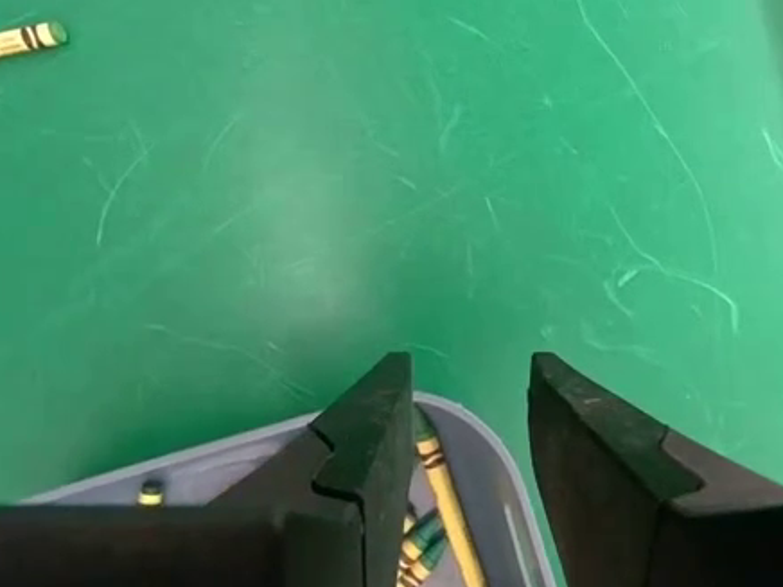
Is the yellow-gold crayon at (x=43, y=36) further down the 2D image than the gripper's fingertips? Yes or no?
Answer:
no
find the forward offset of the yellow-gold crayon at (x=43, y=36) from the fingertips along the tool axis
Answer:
15.9 cm
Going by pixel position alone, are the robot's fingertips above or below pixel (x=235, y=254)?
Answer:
below
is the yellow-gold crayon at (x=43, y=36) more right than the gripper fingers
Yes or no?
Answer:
no
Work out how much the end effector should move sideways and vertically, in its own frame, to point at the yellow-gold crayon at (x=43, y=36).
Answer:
left by 16.5 cm; up by 6.8 cm
